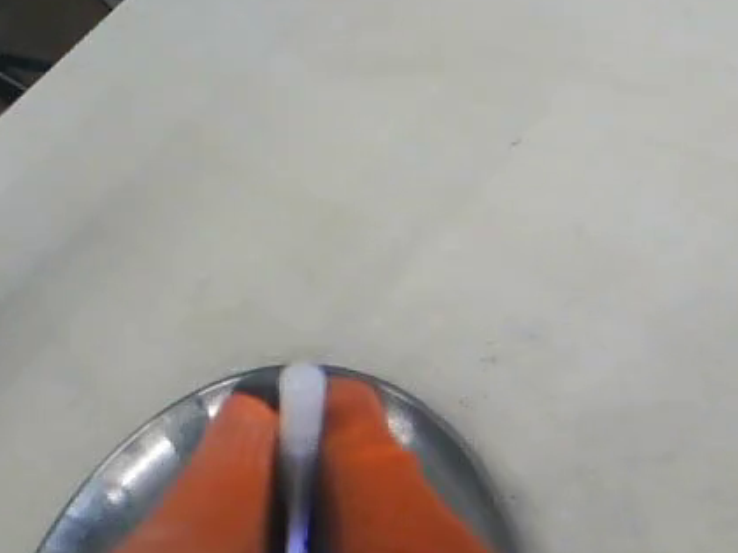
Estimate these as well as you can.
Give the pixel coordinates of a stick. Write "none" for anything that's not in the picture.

[301, 406]

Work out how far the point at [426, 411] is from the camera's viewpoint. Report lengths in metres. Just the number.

0.396

